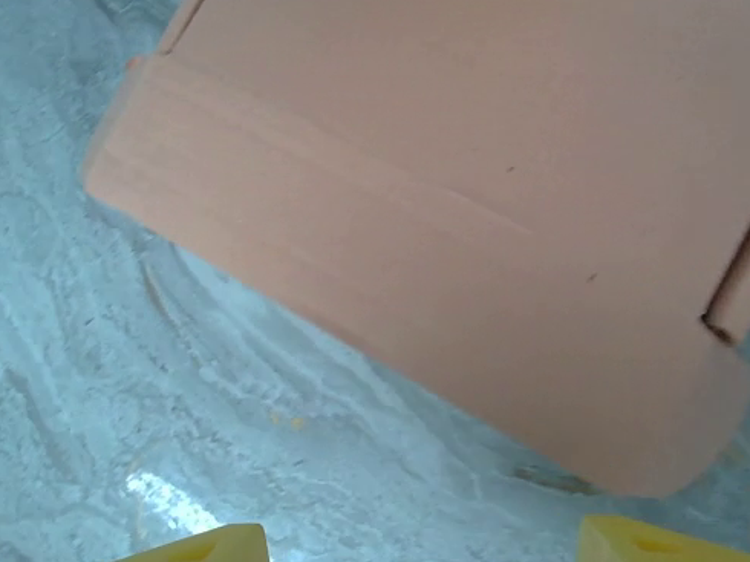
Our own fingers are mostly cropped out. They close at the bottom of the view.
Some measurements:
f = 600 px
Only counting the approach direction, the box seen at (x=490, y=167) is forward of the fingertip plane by 6.0 centimeters.
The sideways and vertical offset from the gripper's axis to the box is 1.5 centimeters to the right and 4.7 centimeters up.
